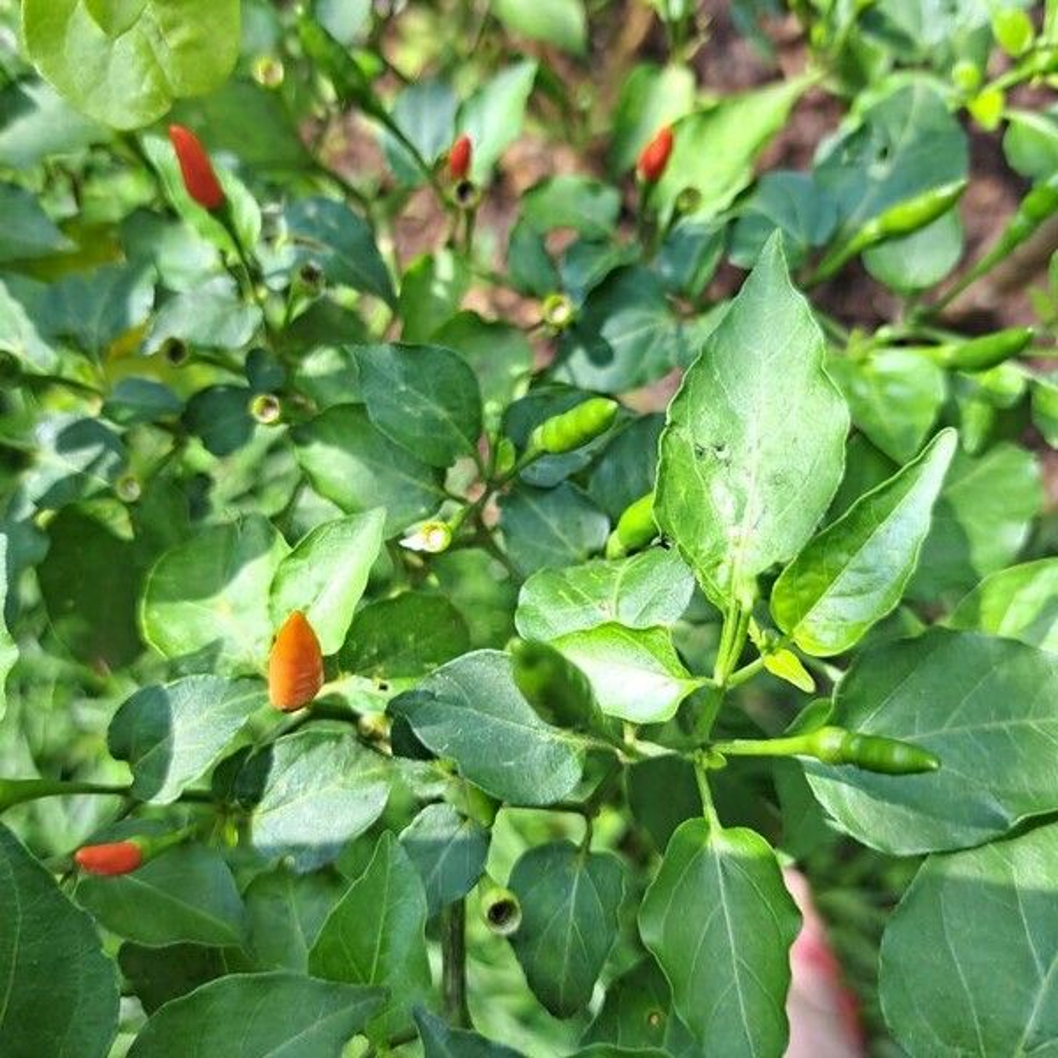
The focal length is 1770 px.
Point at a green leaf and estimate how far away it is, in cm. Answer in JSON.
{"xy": [757, 450], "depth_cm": 28.6}
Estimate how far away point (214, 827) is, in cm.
33.2
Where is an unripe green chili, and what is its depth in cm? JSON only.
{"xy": [573, 427], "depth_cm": 30.4}
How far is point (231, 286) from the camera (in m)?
0.36
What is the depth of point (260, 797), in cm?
31.7
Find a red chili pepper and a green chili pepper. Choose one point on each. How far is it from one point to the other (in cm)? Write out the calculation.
Red chili pepper: pixel (295, 665), depth ≈ 29.0 cm
Green chili pepper: pixel (870, 752), depth ≈ 24.8 cm
Gap in the image plane ≈ 8.7 cm
Depth gap = 29.0 - 24.8 = 4.2 cm
Straight-line distance = √(gap in the image plane² + depth gap²) = √(8.7² + 4.2²) = 9.7 cm
